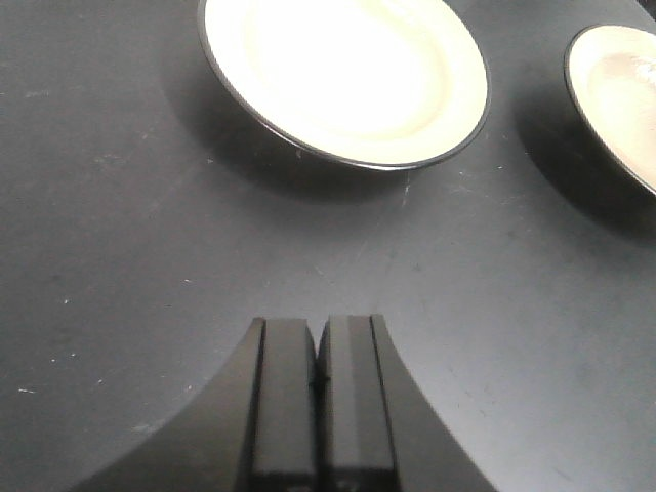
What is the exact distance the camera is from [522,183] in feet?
1.416

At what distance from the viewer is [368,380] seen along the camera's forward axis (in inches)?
3.61

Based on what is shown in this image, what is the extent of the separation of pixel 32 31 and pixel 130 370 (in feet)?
0.875

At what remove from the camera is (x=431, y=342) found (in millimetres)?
338

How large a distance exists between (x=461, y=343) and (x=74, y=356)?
237 mm

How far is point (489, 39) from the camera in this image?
20.49 inches

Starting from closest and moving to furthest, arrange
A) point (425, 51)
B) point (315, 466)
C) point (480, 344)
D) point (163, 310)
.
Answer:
point (315, 466) → point (163, 310) → point (480, 344) → point (425, 51)

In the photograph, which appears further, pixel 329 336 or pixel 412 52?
pixel 412 52

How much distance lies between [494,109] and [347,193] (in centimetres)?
18.4

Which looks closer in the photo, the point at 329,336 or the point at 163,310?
the point at 329,336

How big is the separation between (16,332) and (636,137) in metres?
0.494

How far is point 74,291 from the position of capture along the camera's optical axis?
0.293m

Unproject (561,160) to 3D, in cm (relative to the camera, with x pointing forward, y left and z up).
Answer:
(45.7, -21.9, 5.8)

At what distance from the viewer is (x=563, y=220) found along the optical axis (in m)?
0.422

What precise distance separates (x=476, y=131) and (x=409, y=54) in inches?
3.73

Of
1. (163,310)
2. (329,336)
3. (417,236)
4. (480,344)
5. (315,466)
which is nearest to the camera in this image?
(315,466)

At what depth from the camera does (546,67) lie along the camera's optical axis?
0.520m

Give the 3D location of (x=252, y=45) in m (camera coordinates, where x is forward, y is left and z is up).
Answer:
(0.354, 0.043, 0.124)

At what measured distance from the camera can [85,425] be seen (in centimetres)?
26.3

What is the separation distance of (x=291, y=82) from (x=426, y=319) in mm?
189

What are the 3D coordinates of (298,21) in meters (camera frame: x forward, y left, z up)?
(0.394, 0.012, 0.157)

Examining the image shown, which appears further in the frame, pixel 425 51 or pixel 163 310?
pixel 425 51

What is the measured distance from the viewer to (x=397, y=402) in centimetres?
8.5
